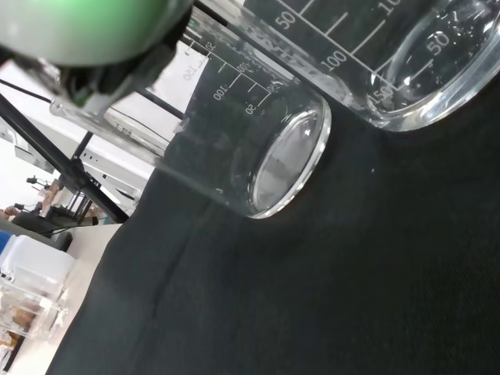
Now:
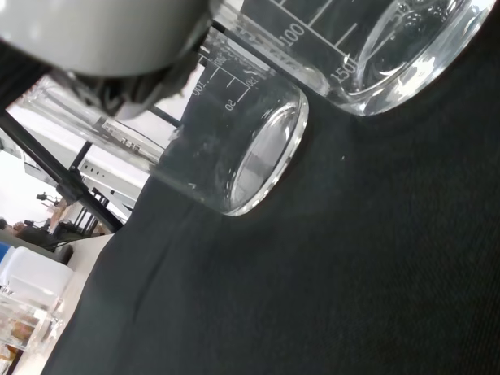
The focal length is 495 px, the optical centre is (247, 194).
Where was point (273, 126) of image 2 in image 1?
[293, 131]
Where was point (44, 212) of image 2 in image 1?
[35, 196]
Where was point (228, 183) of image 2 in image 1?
[249, 186]
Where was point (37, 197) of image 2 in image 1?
[27, 180]
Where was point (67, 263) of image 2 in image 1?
[66, 250]
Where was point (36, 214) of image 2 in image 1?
[26, 197]
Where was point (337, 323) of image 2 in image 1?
[380, 333]
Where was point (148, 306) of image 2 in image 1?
[169, 301]
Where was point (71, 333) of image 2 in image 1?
[81, 323]
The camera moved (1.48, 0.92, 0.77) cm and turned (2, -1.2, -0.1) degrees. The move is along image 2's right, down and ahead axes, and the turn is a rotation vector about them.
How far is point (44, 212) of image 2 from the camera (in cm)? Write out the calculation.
Match in image 1: (35, 196)
Lens distortion: small
With the camera's turn undone = (35, 196) rotated by (-2, 1.2, 0.1) degrees = (47, 213)
Parallax in x = 47 - 44 = 3 px, too small to triangulate
Depth ~ 421.4 cm
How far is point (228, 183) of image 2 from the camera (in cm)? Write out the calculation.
Match in image 1: (249, 186)
Lens distortion: small
With the camera's turn undone = (249, 186) rotated by (-2, 1.2, 0.1) degrees = (259, 203)
Parallax in x = 259 - 228 = 31 px
Pixels from centre = 259 - 247 = 12 px
Depth = (focal length * move right - pixels from centre * move ahead) / parallax = (495 * 1.48 - 12 * 0.77) / 31 = (732.6 - 9.24) / 31 = 723.36 / 31 = 23.3 cm
